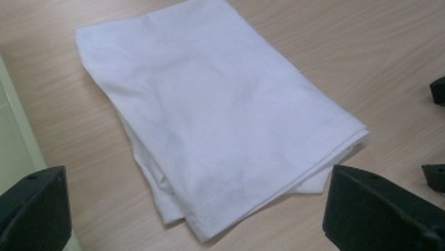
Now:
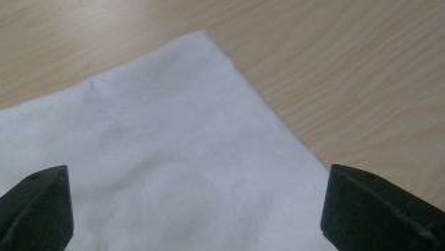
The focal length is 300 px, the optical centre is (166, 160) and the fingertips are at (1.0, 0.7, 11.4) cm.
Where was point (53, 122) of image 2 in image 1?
[124, 32]
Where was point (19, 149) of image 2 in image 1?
[105, 44]
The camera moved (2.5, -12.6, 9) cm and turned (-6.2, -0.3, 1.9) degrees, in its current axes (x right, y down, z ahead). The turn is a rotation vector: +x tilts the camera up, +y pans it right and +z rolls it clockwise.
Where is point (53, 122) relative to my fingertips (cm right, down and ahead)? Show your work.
Same point in image 1: (124, 32)
Lens distortion: small
With the camera's turn undone = (124, 32) rotated by (6.2, 0.3, -1.9) degrees = (118, -7)
Disparity in y = -7 − 122 = -129 px
Pixels from centre = -7 − 160 = -167 px
Depth = (focal length × move down − pixels from centre × move ahead) ÷ disparity = (300 × (-12.6) − (-167) × 9) ÷ (-129) = (-3780 − (-1503)) ÷ (-129) = -2277 ÷ (-129) = 17.7 cm
Right of the camera = (x − centre x) × depth ÷ focal length = (53 − 166) × 17.7 ÷ 300 = -6.7 cm
Down from the camera = (y − centre y) × depth ÷ focal length = (122 − 160) × 17.7 ÷ 300 = -2.2 cm
Offset = (right, down, depth) − fingertips = (-6.7, -2.2, 17.7) − (1.0, 0.7, 11.4) = (-7.7, -2.9, 6.3) cm
Between the fingers? no
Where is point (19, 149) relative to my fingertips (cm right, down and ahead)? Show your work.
Same point in image 1: (105, 44)
Lens distortion: small
With the camera's turn undone = (105, 44) rotated by (6.2, 0.3, -1.9) degrees = (99, 7)
Disparity in y = 7 − 149 = -142 px
Pixels from centre = 7 − 160 = -153 px
Depth = (focal length × move down − pixels from centre × move ahead) ÷ disparity = (300 × (-12.6) − (-153) × 9) ÷ (-142) = (-3780 − (-1377)) ÷ (-142) = -2403 ÷ (-142) = 16.9 cm
Right of the camera = (x − centre x) × depth ÷ focal length = (19 − 166) × 16.9 ÷ 300 = -8.3 cm
Down from the camera = (y − centre y) × depth ÷ focal length = (149 − 160) × 16.9 ÷ 300 = -0.6 cm
Offset = (right, down, depth) − fingertips = (-8.3, -0.6, 16.9) − (1.0, 0.7, 11.4) = (-9.3, -1.3, 5.5) cm
Between the fingers? no
